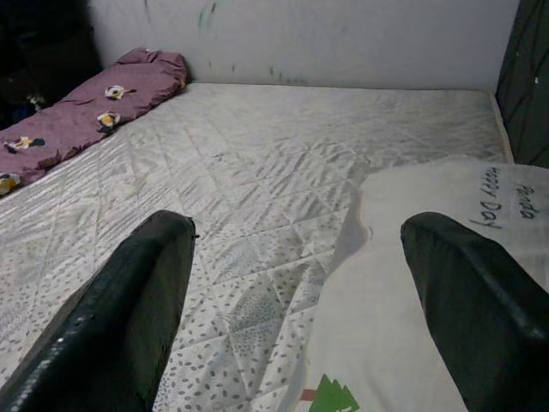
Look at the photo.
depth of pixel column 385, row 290 about 35.4 cm
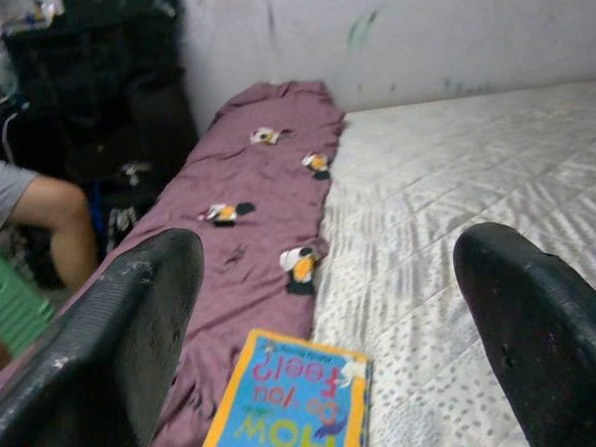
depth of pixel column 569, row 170 about 82.8 cm
